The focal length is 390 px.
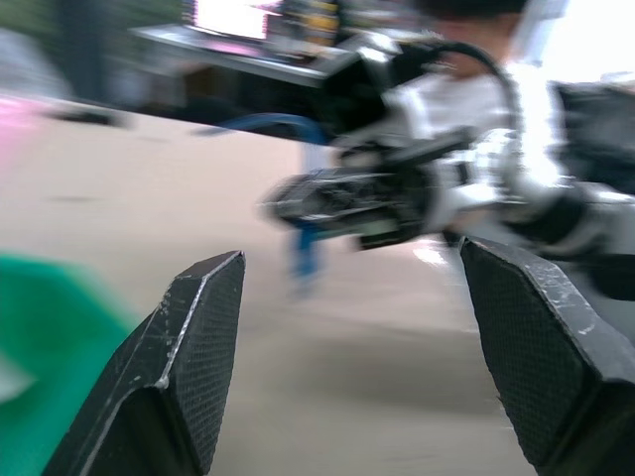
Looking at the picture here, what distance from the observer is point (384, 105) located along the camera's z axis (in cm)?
25.5

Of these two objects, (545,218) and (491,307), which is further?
(545,218)

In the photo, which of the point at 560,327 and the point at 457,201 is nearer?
the point at 560,327

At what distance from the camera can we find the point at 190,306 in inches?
2.67

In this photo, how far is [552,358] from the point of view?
0.064 m

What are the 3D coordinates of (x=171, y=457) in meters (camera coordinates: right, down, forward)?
(-0.024, 0.035, 0.062)

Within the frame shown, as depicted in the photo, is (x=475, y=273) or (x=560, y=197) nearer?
(x=475, y=273)

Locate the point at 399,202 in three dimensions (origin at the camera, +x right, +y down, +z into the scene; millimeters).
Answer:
(51, -23, 244)

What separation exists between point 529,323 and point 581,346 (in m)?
0.011

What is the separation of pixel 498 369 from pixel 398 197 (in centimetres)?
17.2

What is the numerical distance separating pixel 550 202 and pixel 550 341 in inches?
11.46

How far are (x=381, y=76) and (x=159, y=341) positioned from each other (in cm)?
23.0

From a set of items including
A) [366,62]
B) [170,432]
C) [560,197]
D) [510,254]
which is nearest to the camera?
[170,432]

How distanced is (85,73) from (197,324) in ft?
3.370

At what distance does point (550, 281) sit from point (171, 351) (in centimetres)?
6.7

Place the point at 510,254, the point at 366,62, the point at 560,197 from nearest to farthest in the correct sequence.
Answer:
1. the point at 510,254
2. the point at 366,62
3. the point at 560,197

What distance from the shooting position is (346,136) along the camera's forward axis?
0.885 feet

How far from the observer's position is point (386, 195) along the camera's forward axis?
0.242 m

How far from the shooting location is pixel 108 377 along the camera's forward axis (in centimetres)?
6.0

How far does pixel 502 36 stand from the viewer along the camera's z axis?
0.769 m

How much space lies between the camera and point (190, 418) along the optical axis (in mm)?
63

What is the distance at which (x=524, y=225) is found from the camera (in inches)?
12.72

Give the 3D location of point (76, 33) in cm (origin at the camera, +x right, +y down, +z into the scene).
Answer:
(-53.2, -45.7, 85.6)
